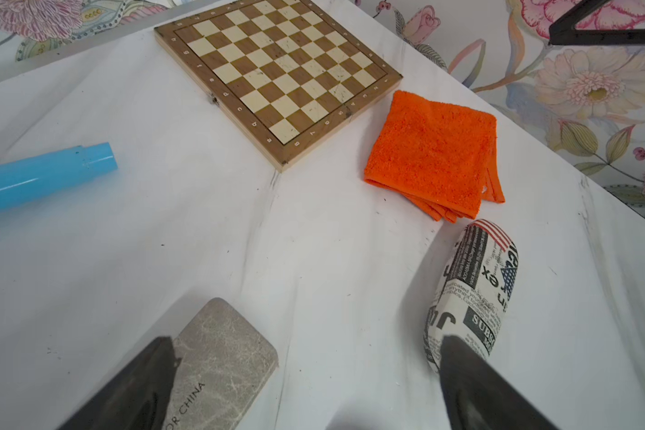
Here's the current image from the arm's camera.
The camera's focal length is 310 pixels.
**Am I, at my fingertips, closer than 50 cm to the orange cloth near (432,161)?**
yep

